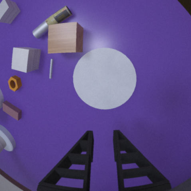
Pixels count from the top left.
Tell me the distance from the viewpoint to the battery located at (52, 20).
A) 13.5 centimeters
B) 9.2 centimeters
A
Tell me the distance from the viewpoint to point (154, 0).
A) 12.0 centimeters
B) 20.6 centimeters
A
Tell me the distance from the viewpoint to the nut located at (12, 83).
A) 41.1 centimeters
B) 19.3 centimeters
B
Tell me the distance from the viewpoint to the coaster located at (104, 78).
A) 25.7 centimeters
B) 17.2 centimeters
B
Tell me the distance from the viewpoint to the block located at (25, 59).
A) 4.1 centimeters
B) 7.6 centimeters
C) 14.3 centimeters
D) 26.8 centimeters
C
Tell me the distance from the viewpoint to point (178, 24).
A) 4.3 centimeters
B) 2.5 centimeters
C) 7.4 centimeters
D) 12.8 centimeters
D
